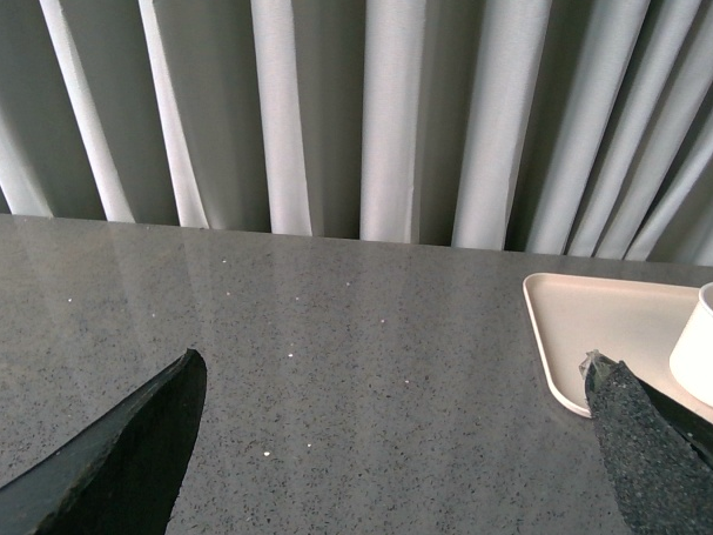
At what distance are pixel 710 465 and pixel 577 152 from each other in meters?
0.567

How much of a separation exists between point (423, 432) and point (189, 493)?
0.605 feet

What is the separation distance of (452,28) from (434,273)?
0.938 ft

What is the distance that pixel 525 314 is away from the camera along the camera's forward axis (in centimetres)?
52.9

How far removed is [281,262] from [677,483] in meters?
0.560

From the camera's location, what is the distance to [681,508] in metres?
0.074

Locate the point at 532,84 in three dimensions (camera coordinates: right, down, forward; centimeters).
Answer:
(19.7, -20.5, 52.4)

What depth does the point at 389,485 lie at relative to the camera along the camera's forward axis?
1.126ft

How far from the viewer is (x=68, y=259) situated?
609 millimetres

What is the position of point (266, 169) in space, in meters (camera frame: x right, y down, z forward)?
(-0.131, -0.142, 0.679)

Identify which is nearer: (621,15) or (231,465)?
(231,465)

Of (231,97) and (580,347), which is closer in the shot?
(580,347)

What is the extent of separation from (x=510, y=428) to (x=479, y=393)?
0.141ft

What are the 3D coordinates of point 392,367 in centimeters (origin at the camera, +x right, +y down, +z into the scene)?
(3.5, 9.5, 44.9)

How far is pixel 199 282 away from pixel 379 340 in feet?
0.780

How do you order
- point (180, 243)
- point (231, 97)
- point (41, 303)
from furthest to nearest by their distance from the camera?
point (180, 243)
point (231, 97)
point (41, 303)

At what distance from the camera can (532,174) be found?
62.8cm

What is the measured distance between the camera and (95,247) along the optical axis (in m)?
0.638

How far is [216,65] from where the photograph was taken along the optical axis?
573mm

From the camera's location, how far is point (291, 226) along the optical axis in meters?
0.673

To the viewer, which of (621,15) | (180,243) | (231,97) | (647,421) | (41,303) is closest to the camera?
(647,421)

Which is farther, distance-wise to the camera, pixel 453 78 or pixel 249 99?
pixel 249 99

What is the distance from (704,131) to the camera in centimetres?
54.4
